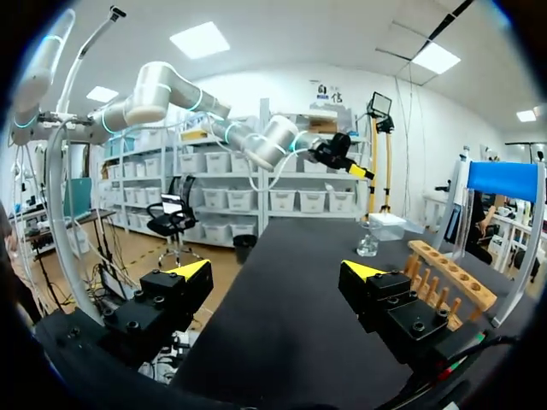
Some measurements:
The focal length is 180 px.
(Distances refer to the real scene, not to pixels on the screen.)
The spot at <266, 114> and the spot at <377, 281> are 201.5 centimeters apart.
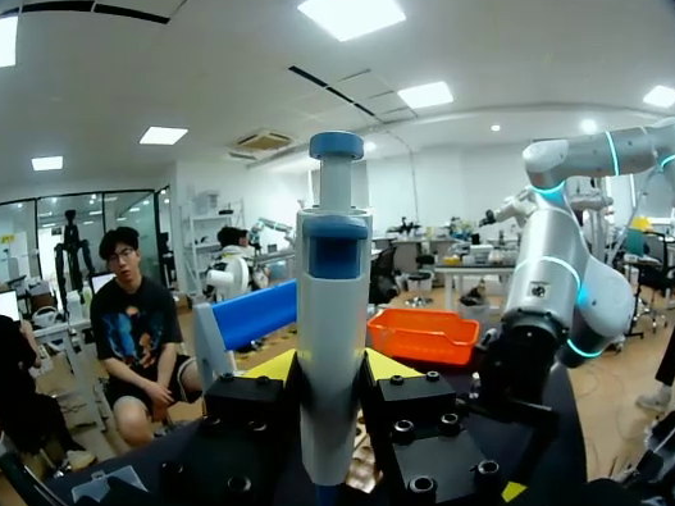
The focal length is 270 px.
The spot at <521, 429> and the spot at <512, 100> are 388.0 centimeters apart.
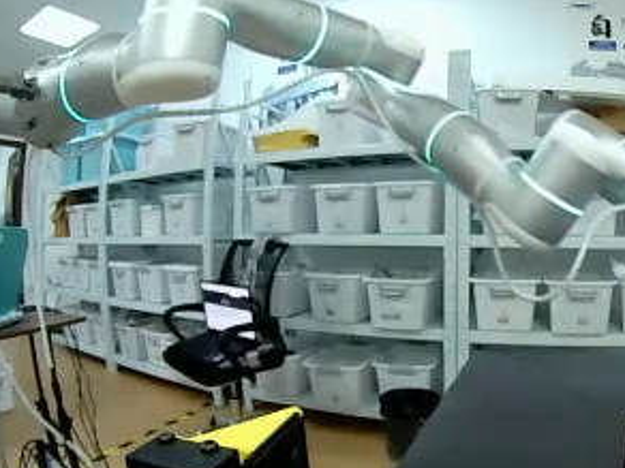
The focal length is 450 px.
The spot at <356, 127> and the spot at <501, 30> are 106.4 centimeters apart.
